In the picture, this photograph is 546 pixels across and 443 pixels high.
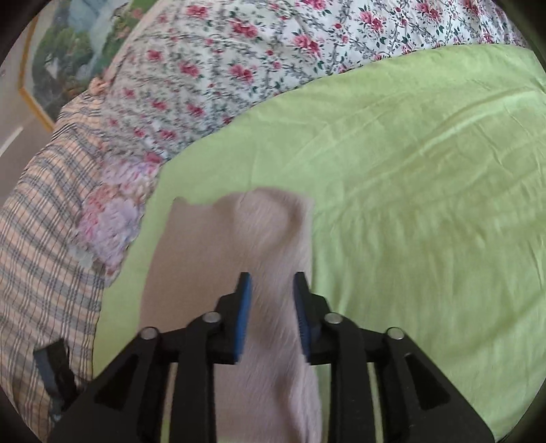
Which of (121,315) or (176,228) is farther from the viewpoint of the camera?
(121,315)

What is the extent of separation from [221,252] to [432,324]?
0.20m

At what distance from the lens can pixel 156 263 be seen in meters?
0.25

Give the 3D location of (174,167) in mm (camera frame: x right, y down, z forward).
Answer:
(-269, -159, 527)

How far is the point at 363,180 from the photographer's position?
23.1 cm

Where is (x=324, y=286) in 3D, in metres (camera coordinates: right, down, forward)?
(0.052, 0.060, 0.191)

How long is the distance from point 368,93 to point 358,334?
1.106ft

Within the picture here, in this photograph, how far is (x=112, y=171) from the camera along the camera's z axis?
1.741 feet

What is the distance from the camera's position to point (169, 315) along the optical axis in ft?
0.62

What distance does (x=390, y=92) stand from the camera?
235 mm

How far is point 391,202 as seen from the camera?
194mm

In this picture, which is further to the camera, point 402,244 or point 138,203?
point 138,203

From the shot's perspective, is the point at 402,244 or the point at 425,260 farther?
the point at 402,244

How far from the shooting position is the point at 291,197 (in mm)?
231

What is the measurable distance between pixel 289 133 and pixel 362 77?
16.9 cm

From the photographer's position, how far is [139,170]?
566 millimetres

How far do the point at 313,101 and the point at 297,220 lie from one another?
245mm

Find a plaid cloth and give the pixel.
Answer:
(44, 239)
